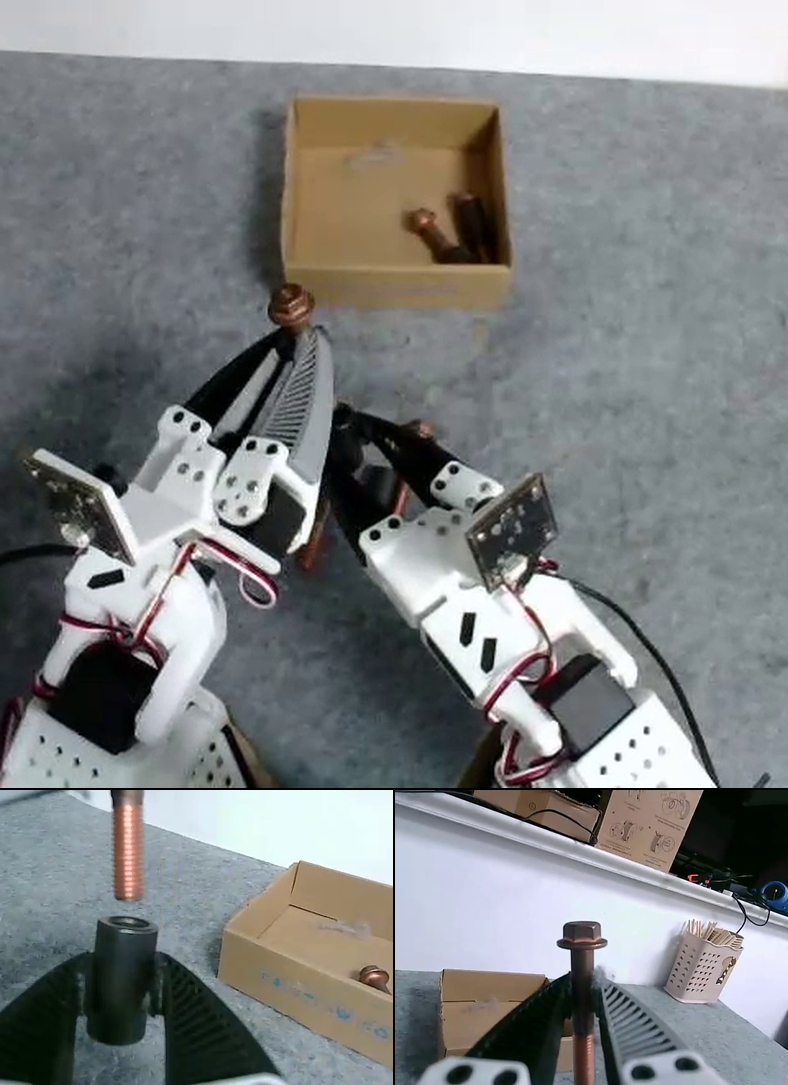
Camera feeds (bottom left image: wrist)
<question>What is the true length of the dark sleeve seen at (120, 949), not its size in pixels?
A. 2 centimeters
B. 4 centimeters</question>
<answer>B. 4 centimeters</answer>
